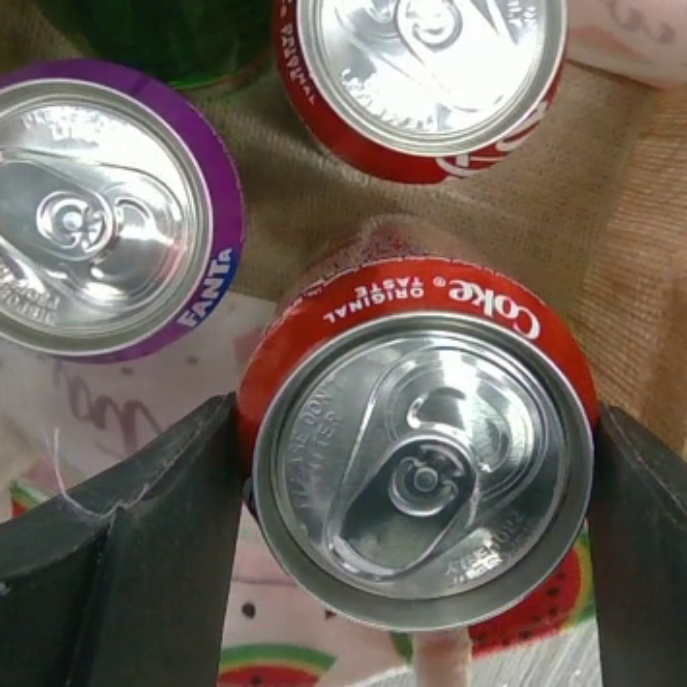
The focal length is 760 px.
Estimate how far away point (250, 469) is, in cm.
12.7
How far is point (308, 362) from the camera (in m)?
0.113
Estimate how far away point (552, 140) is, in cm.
26.8
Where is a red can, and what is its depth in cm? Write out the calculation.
Position in the image: (418, 407)
Edge pixels: (267, 332), (567, 548)
Size in the image = sqrt((567 - 267)^2 + (548 - 332)^2) = 370 px
Real size ≈ 5.9 cm
Depth = focal length * real size / size in the image = 760 * 5.9 / 370 = 12.1 cm
